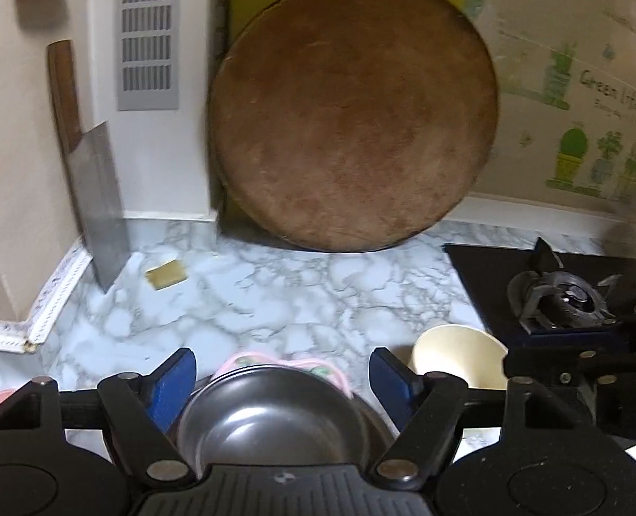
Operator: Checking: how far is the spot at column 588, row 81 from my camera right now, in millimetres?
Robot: ~577 mm
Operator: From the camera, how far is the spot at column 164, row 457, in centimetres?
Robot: ~6.1 cm
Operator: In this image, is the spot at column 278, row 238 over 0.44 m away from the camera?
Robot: yes
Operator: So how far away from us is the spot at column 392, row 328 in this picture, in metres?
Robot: ~0.466 m
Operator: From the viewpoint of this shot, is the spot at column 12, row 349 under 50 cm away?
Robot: yes
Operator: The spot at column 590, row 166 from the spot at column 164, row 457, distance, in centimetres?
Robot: ~91.0 cm
